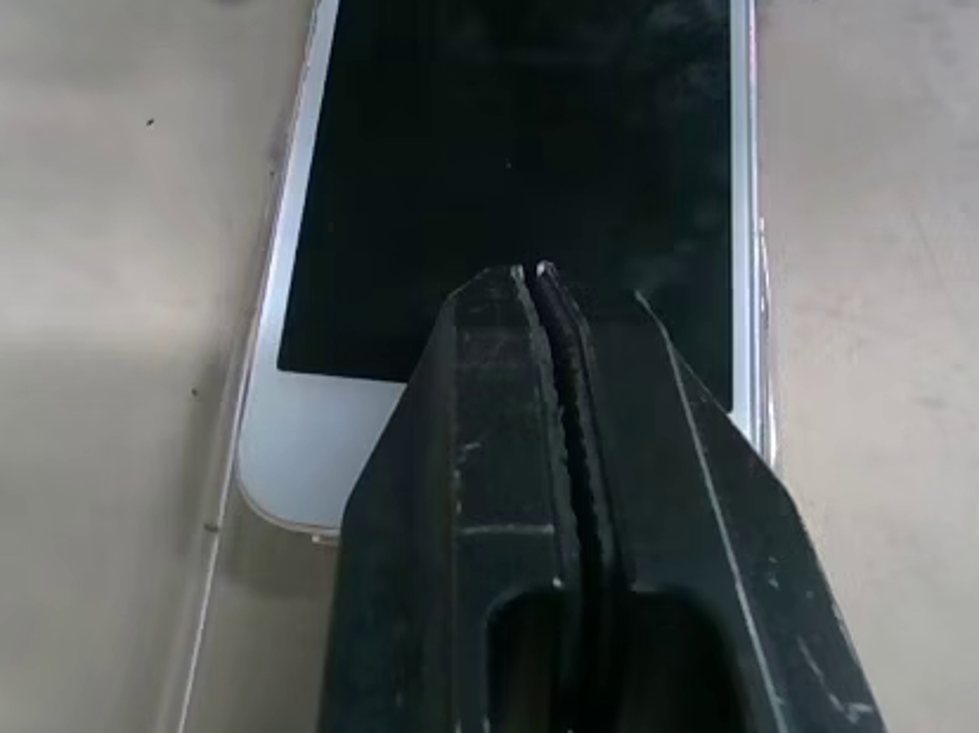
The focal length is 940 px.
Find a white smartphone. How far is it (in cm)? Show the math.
Location: (528, 91)
Opposite edges: (293, 119), (752, 104)
Size in pixels = √((752 - 293)² + (119 - 104)²) = 459 px
Physical size ≈ 5.5 cm
Distance from the camera = focal length × physical size / size in pixels = 940 × 5.5 / 459 = 11.3 cm
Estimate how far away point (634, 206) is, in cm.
10.6
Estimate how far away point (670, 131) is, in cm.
11.0
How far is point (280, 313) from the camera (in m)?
0.102
